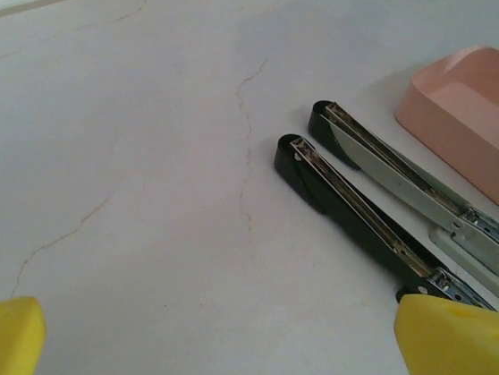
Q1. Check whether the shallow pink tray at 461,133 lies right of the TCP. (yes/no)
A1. yes

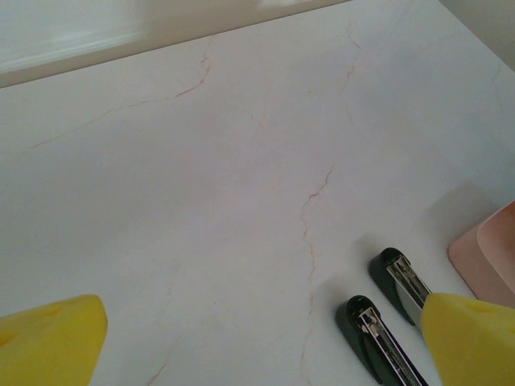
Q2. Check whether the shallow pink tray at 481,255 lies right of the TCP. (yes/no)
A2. yes

